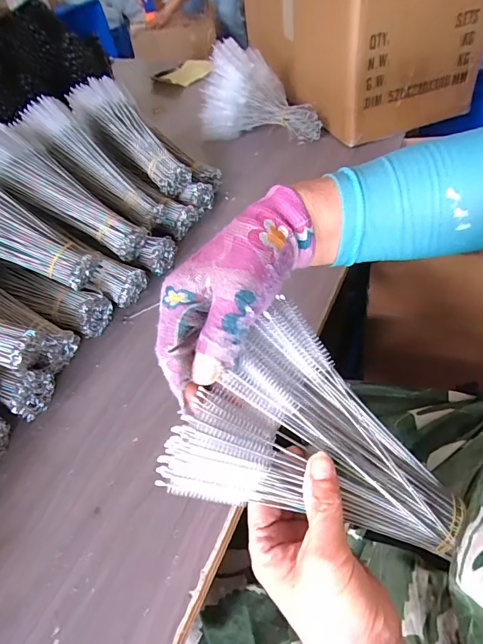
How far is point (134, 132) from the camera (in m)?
0.59
